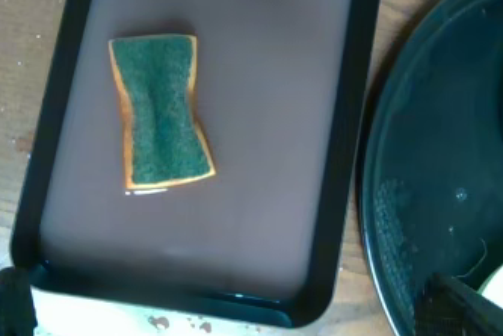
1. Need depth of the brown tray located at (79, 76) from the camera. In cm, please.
It's 31.5 centimetres away.
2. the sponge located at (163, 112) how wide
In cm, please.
4.7 centimetres or so.
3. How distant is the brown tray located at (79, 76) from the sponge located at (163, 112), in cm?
Close to 6.3 centimetres.
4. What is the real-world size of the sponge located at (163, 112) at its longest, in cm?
My estimate is 9.3 centimetres.
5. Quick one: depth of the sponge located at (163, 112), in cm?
I'd say 29.8 centimetres.
